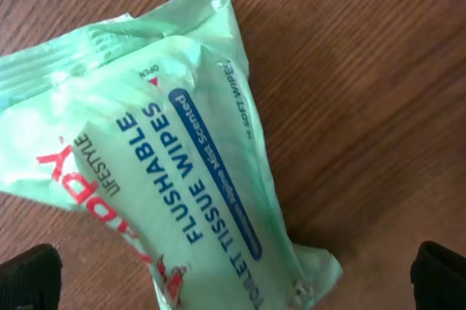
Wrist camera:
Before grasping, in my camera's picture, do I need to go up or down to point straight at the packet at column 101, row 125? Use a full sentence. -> Aiming the end effector at the packet at column 101, row 125 requires, in the camera image, a move up.
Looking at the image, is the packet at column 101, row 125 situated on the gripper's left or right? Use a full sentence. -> For alignment with the packet at column 101, row 125, the direction of travel is left.
